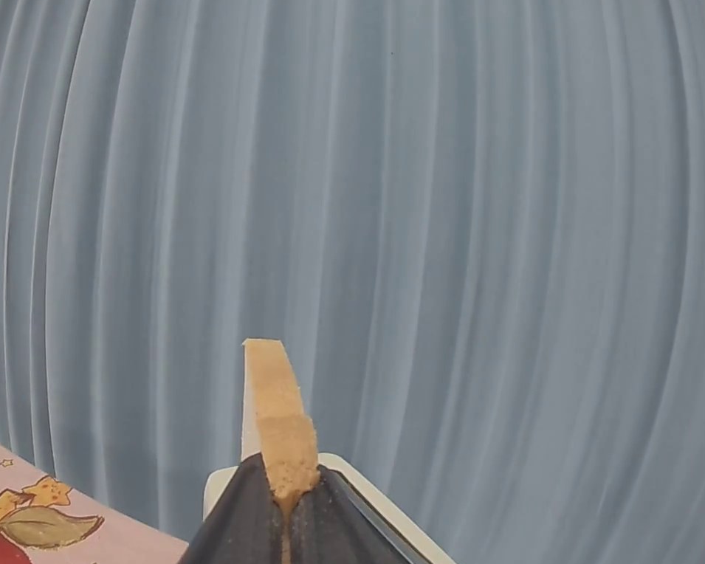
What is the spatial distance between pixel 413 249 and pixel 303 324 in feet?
0.921

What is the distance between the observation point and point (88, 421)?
975 mm

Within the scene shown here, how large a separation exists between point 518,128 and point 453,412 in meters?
0.628

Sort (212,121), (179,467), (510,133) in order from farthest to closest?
(179,467)
(212,121)
(510,133)

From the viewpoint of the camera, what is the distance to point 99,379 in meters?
0.927

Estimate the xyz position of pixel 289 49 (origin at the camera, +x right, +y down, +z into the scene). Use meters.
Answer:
(-0.134, -0.546, 0.802)

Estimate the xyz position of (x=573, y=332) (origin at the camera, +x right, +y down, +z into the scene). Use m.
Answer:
(0.466, 0.107, 0.764)

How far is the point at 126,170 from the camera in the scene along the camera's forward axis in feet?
2.891

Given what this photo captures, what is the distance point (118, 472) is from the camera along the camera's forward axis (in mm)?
957

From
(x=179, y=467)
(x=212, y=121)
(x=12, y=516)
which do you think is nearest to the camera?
(x=12, y=516)

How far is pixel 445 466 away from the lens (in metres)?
0.856

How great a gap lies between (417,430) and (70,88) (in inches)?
51.49

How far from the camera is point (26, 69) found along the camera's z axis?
0.923m

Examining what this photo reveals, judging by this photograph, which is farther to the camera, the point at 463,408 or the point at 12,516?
the point at 463,408

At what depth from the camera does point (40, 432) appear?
979mm

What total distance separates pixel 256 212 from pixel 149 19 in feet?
2.198

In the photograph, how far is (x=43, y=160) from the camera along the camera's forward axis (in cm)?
88.8

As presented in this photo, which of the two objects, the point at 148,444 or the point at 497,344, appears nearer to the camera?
the point at 497,344

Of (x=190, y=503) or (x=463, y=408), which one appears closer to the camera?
(x=463, y=408)

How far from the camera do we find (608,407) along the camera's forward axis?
75.5cm

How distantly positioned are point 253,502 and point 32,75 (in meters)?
1.508

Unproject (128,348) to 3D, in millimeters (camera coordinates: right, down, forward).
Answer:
(-612, 190, 938)

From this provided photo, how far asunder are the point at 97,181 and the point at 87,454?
2.828 feet
